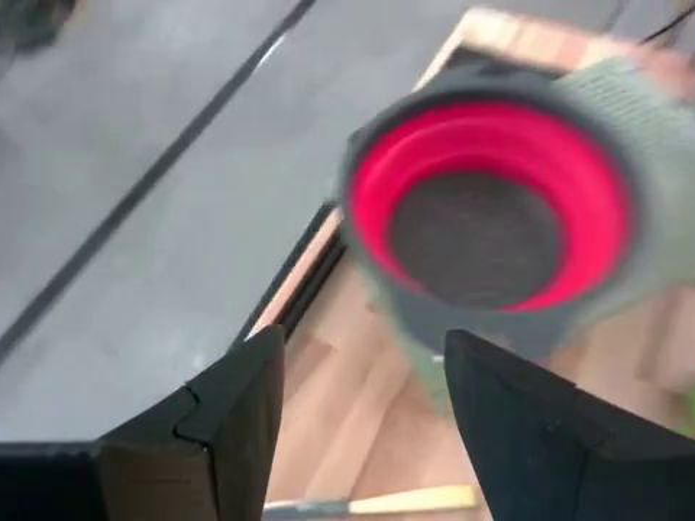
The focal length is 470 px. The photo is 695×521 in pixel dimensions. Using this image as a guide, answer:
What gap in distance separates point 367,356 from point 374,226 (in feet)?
0.602

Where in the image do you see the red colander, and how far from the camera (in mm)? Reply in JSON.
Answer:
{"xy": [493, 217], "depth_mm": 387}

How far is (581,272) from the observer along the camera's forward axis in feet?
1.055

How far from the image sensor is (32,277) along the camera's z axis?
163.5cm

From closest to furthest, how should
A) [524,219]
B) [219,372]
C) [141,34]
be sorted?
[219,372]
[524,219]
[141,34]

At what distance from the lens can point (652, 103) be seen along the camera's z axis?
446 millimetres

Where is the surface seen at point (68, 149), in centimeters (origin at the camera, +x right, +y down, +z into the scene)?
(-119.3, -47.4, 193.3)

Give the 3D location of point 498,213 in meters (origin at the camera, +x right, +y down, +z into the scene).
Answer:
(0.122, -0.038, 0.388)

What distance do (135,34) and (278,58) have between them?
0.806 metres

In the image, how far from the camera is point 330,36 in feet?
6.928

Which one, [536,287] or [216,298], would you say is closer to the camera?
[536,287]

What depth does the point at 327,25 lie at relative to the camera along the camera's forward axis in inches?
84.72

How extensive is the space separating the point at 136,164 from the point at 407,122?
176.0 cm

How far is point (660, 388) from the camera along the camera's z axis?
0.452m

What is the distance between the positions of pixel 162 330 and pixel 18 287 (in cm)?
62.3

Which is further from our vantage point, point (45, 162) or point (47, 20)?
point (47, 20)

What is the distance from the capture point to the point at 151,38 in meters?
2.240

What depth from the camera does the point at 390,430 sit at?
1.490 feet
